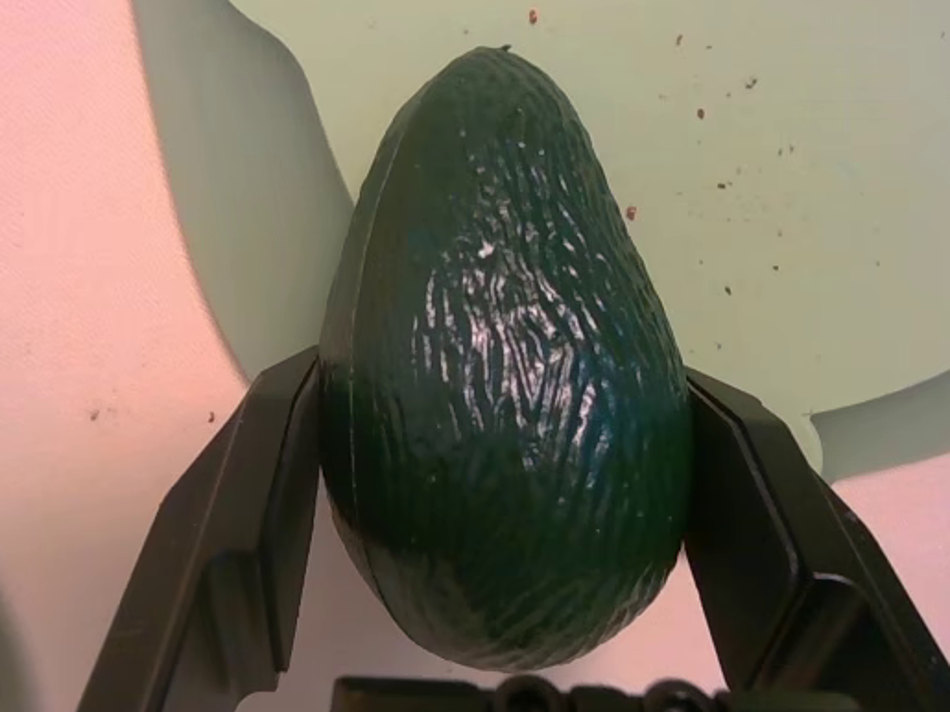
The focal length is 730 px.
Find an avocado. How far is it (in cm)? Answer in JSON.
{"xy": [508, 421], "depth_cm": 9.2}
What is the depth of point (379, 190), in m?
0.105
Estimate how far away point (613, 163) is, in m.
0.141
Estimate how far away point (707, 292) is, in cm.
14.9
